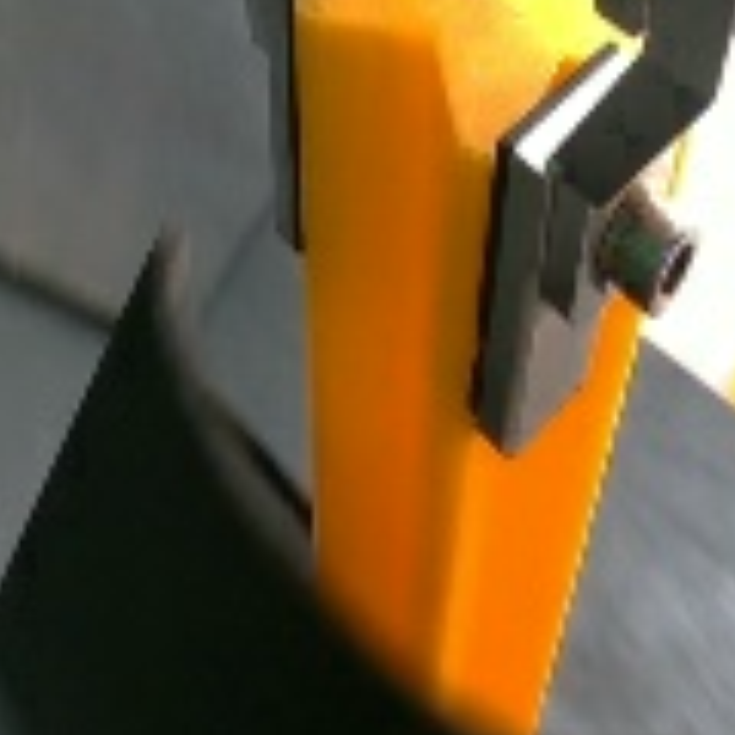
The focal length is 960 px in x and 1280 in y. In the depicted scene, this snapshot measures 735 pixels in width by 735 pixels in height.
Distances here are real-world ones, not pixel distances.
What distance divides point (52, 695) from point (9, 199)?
0.875ft

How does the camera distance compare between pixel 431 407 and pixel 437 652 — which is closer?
pixel 431 407

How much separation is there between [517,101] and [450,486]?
0.142 ft

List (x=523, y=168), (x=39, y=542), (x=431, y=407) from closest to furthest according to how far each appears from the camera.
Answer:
(x=523, y=168) → (x=431, y=407) → (x=39, y=542)

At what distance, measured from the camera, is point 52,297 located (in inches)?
16.93

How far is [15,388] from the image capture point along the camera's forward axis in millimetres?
322

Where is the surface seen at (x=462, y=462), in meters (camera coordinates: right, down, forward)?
(0.014, 0.011, 0.139)

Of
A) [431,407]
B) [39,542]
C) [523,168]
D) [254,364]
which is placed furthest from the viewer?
[254,364]

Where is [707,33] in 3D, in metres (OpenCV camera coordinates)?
(0.035, -0.025, 0.101)

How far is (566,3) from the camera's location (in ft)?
0.427

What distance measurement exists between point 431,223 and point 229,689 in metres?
0.072

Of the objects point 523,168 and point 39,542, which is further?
point 39,542

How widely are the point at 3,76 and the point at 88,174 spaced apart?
0.167ft

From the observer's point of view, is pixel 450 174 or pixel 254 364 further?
pixel 254 364

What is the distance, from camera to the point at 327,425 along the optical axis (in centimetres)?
15.2

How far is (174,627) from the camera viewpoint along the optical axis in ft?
0.545

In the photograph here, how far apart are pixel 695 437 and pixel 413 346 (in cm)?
36.7

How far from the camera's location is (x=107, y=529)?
0.588ft

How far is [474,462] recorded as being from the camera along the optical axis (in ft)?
0.461

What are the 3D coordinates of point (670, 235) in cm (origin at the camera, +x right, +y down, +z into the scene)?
(3.3, -1.1, 10.7)

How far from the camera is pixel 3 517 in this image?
24.6cm

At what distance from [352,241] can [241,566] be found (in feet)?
0.168

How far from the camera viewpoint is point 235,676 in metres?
0.158
